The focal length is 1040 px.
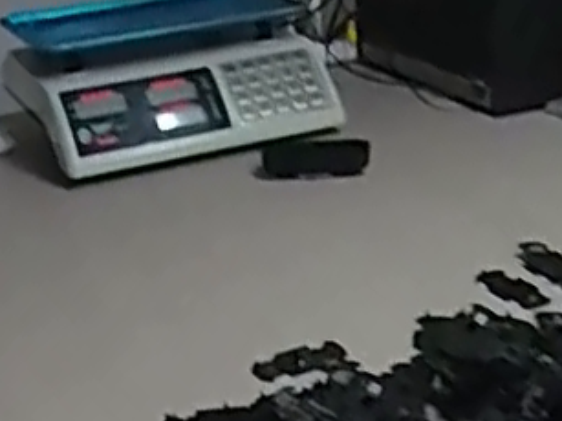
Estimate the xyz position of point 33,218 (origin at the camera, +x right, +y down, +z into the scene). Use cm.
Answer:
(-25.1, 0.8, 103.9)

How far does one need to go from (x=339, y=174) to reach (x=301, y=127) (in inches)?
5.19

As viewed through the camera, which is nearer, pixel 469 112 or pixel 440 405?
pixel 440 405

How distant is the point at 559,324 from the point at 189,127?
0.53m

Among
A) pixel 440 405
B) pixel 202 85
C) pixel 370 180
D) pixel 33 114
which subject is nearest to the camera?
pixel 440 405

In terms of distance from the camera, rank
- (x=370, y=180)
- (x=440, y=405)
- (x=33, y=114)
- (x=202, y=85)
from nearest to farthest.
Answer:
(x=440, y=405) → (x=370, y=180) → (x=202, y=85) → (x=33, y=114)

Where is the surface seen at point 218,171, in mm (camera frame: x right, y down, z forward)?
(-67, -42, 1108)

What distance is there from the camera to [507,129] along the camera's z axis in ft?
3.88

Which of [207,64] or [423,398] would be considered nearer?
[423,398]

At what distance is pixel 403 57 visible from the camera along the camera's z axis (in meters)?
1.34

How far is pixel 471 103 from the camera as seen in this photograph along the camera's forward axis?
1236 mm

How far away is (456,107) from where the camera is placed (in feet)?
4.19

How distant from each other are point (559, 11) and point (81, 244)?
63.2 cm

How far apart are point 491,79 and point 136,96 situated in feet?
1.35

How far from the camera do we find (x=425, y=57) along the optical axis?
4.280ft

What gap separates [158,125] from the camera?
113.0 cm

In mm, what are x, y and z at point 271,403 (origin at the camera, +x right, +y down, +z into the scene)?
(-6, 122, 658)

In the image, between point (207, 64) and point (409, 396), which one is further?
point (207, 64)

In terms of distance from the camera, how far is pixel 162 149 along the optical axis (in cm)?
112.4

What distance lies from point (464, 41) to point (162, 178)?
401 millimetres

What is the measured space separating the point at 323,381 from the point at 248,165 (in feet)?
1.51

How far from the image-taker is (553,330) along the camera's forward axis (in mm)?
729

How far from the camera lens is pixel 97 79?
1135 millimetres
